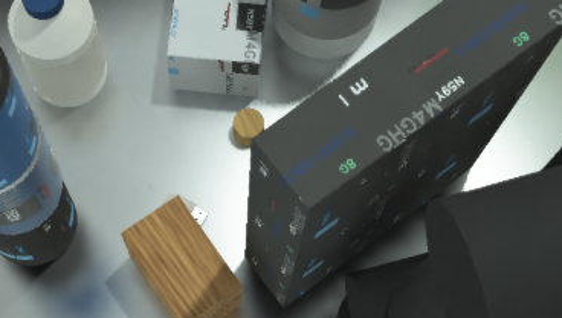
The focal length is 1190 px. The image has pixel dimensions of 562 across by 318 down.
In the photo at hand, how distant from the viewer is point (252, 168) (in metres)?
0.71

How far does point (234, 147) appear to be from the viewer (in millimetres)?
975

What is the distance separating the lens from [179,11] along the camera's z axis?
0.93m

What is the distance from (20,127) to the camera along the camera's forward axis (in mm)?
683

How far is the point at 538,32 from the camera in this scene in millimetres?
684

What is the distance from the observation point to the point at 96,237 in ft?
3.11

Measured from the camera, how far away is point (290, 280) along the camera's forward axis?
83.3 centimetres

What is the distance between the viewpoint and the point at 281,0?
0.94 meters
